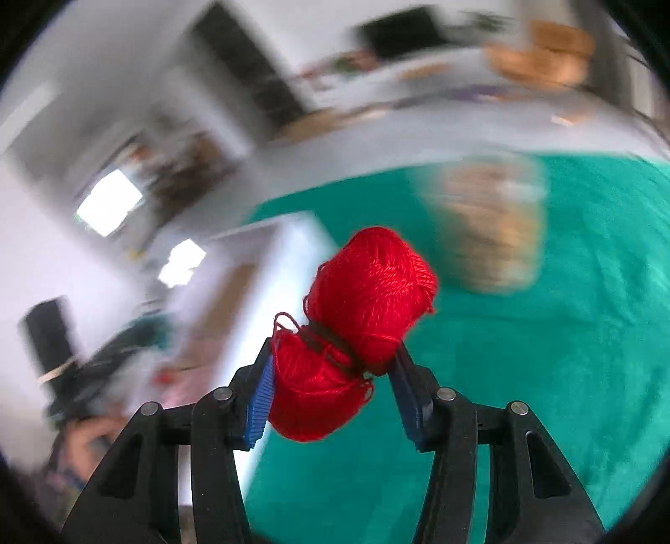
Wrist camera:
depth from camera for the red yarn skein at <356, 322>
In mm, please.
About 107 mm.
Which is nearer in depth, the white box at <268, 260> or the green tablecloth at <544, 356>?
The green tablecloth.
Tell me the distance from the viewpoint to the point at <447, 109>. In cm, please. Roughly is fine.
About 177 cm.
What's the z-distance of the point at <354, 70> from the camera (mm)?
About 2334 mm.
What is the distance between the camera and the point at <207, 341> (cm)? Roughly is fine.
About 49 cm.
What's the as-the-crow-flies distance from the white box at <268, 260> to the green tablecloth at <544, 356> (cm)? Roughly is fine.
About 41 cm.
